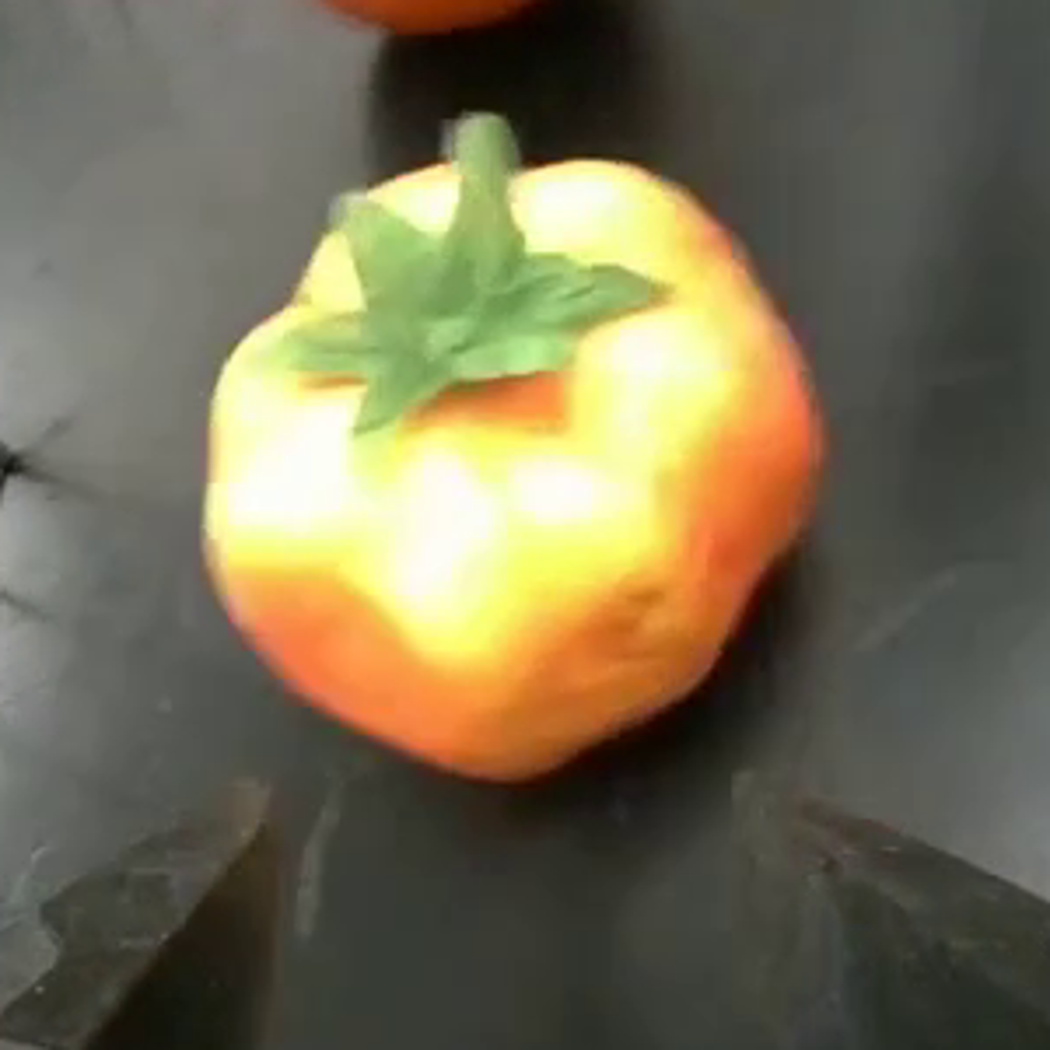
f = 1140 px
Prompt: How far does the pepper lie from the point of view of this shot? I need it in centimeters.
Response: 12.3 centimetres

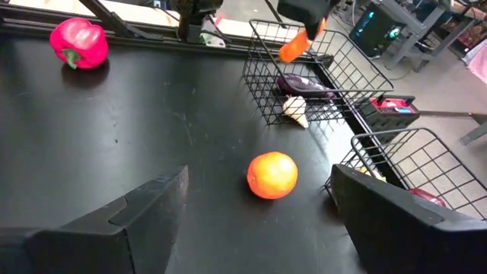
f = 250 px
Prompt: How far does the orange lie from the point of view of this shot? I need it in centimeters.
Response: 36.4 centimetres

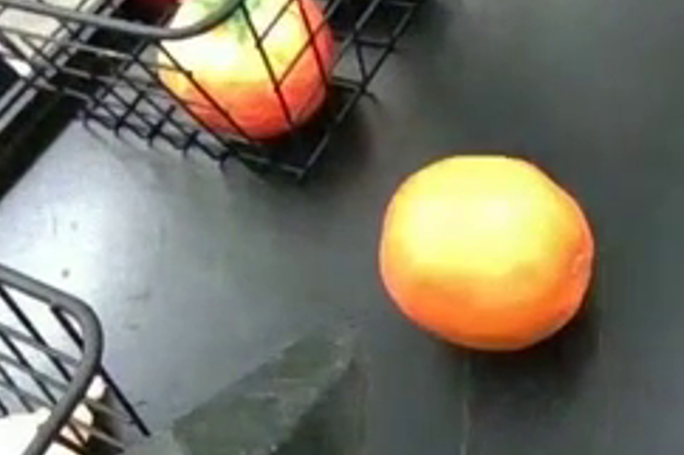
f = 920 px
Prompt: How far does the orange lie from the point of view of this shot? I need it in centimeters.
Response: 30.8 centimetres

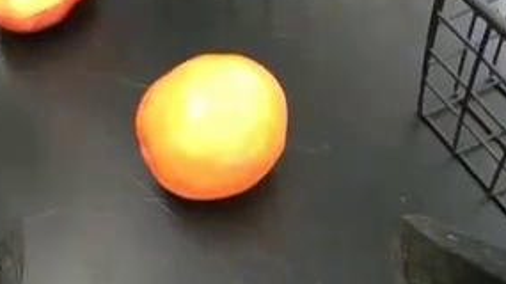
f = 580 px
Prompt: How far does the round orange fruit lie from the point of view of this shot? I need it in centimeters.
Response: 27.2 centimetres

